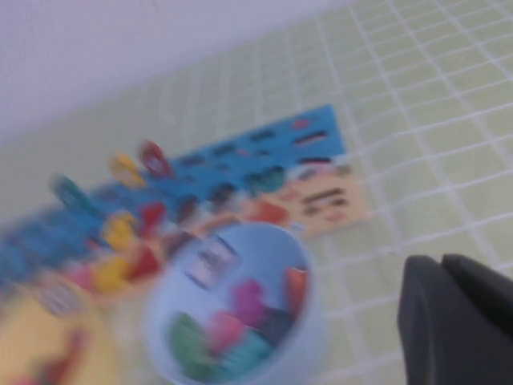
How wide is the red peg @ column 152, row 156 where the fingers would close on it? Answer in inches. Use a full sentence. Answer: The real-world width of the red peg @ column 152, row 156 is close to 1.0 inches.
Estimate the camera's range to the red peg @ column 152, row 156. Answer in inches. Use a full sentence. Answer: From the viewpoint of this photo, the red peg @ column 152, row 156 is 20.7 inches away.
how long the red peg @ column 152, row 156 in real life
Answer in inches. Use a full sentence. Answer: The length of the red peg @ column 152, row 156 is about 1.6 inches.
